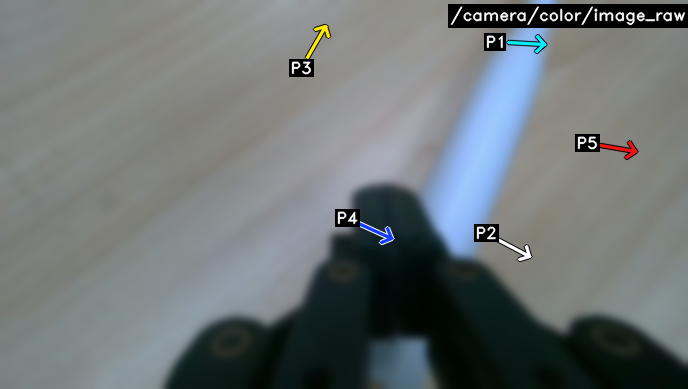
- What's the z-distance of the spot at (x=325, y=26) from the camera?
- around 16.5 cm
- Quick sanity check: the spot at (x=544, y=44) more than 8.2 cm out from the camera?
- yes
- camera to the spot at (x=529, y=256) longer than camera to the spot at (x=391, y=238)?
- yes
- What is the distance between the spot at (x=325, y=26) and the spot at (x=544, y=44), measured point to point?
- around 9.8 cm
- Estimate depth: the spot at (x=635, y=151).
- around 15.2 cm
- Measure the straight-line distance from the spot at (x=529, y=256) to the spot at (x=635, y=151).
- around 7.3 cm
